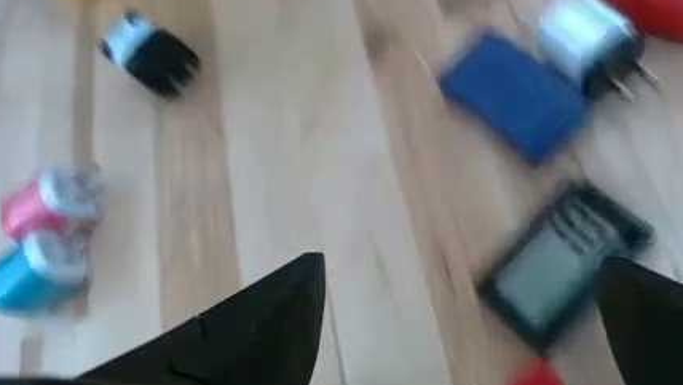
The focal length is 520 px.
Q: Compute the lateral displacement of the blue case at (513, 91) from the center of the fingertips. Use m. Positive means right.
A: 0.030
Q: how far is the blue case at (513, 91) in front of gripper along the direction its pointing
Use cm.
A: 12.6
